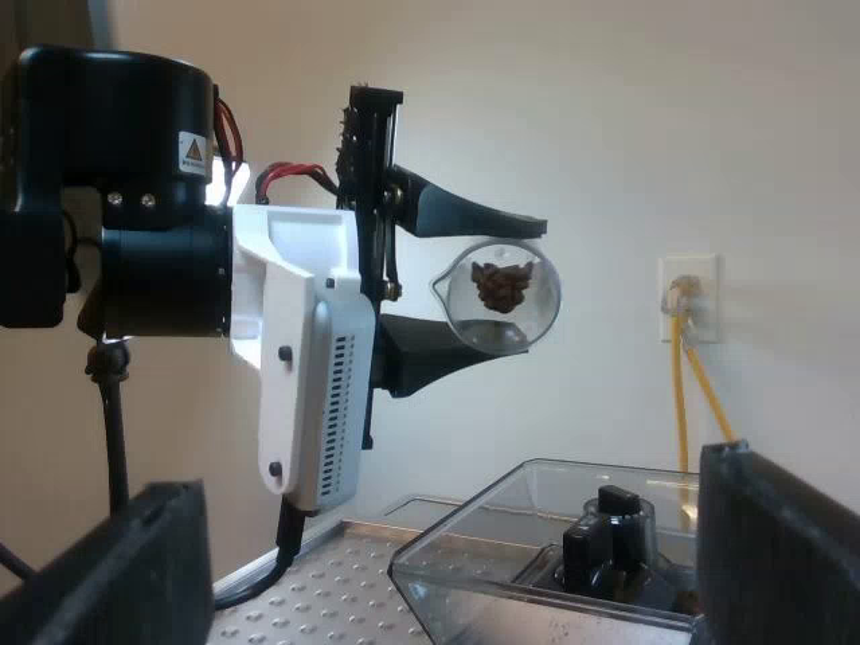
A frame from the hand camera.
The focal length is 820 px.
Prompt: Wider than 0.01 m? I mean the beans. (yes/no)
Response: yes

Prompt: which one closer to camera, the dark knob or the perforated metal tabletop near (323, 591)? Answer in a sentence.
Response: Of the dark knob and the perforated metal tabletop, nearest the camera position is the dark knob.

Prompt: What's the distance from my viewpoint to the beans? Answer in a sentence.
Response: The beans have a depth from the camera of 0.392 m.

